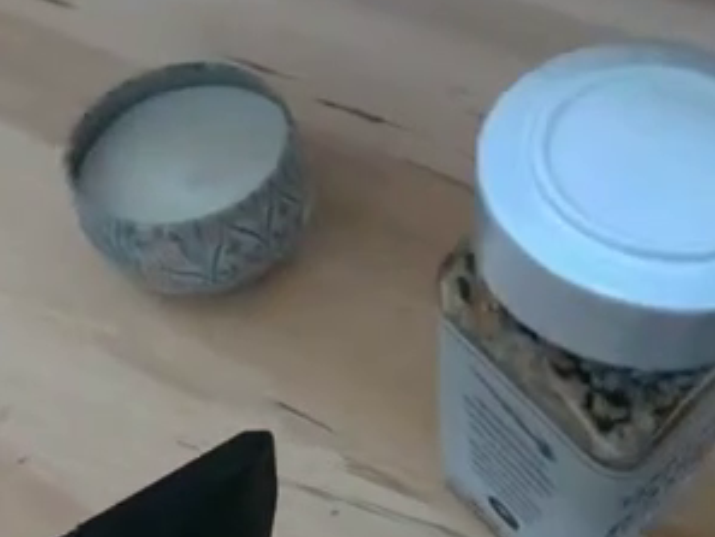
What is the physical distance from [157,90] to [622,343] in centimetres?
17.1

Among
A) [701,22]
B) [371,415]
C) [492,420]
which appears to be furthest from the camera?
[701,22]

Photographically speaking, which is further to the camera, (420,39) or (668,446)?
(420,39)

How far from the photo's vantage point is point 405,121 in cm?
25.3

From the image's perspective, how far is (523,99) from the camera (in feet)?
0.333

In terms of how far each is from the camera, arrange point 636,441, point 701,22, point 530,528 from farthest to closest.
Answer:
point 701,22, point 530,528, point 636,441

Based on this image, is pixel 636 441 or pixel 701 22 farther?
pixel 701 22

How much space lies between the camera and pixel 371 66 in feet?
0.885

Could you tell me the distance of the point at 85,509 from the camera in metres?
0.187

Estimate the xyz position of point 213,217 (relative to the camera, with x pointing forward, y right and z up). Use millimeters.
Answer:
(194, -34, 12)

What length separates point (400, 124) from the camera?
25.2cm

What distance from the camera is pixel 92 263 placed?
9.13 inches

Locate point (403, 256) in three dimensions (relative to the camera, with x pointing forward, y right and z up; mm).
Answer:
(221, 13, 3)

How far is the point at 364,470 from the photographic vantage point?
0.184 m

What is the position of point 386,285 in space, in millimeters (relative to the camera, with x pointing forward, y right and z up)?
(216, 8, -5)

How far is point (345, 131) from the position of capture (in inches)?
9.97

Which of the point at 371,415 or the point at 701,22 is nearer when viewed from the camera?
the point at 371,415

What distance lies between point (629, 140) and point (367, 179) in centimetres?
14.9

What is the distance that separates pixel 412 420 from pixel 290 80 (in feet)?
0.434

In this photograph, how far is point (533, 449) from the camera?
0.118 m

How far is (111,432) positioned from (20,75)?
147 mm

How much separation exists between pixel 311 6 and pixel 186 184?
0.118 m

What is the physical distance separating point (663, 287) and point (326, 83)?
0.201 metres
